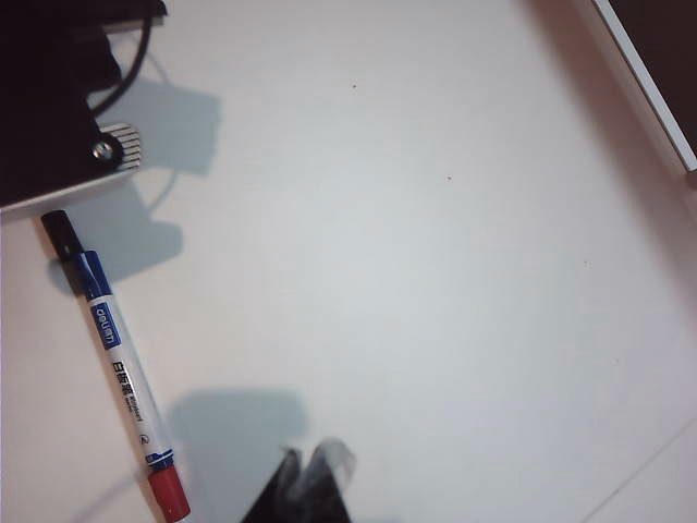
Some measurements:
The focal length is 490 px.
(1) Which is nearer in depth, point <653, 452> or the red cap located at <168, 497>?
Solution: the red cap located at <168, 497>
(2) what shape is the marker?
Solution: it's a long, thin cylinder.
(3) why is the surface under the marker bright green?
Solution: it isn't green, it's white
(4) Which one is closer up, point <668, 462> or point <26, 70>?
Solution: point <26, 70>
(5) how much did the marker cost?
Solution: can't tell from the photo
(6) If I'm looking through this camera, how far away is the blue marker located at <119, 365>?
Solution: 30.8 cm
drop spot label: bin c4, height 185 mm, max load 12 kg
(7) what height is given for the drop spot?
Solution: 185 mm
